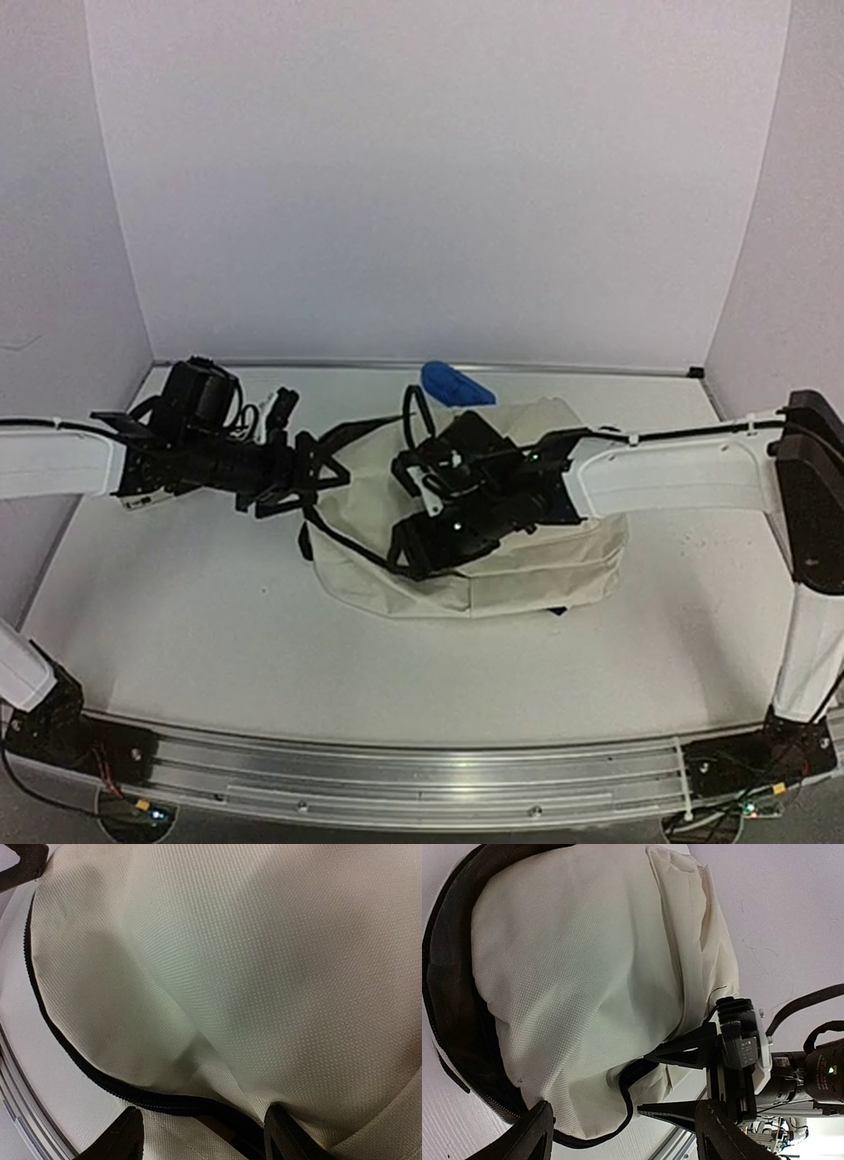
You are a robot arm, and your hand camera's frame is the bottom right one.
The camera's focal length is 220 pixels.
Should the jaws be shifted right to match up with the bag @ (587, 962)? No
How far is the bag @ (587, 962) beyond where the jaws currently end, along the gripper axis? It's 6.7cm.
